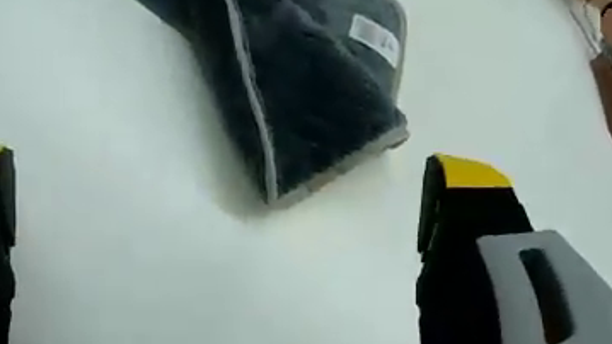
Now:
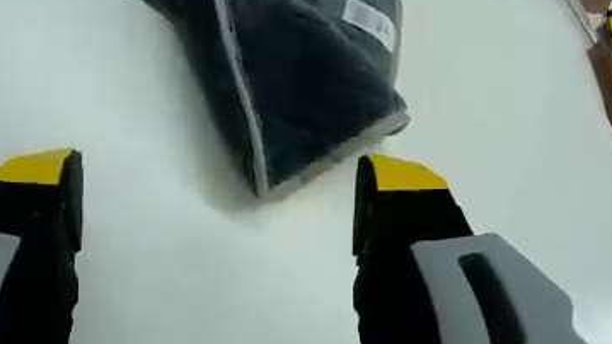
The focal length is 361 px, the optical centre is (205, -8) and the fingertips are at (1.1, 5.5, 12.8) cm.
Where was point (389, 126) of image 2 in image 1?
[390, 140]
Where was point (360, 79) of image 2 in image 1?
[364, 96]
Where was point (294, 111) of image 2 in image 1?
[303, 125]
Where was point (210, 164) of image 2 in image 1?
[225, 174]
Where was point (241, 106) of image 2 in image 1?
[254, 121]
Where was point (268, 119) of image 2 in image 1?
[279, 132]
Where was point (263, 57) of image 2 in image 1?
[274, 73]
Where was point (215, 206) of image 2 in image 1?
[227, 214]
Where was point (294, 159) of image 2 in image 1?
[304, 169]
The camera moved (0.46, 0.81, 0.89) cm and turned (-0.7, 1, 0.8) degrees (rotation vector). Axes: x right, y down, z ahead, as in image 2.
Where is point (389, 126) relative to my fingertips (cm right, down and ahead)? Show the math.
Same point in image 1: (390, 140)
Lens distortion: too large to triangulate
Depth ≈ 16.7 cm
Right of the camera ≈ 9.9 cm
Down from the camera ≈ 7.2 cm
Offset = (right, down, depth) − fingertips = (9.9, 7.2, 16.7) − (1.1, 5.5, 12.8) = (8.8, 1.7, 3.9) cm
Between the fingers? no
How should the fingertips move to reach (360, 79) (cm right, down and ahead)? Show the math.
Same point in image 1: (364, 96)
Lens distortion: too large to triangulate
Depth ≈ 17.6 cm
Right of the camera ≈ 8.2 cm
Down from the camera ≈ 4.6 cm
Offset = (right, down, depth) − fingertips = (8.2, 4.6, 17.6) − (1.1, 5.5, 12.8) = (7.1, -0.9, 4.8) cm
Between the fingers? no
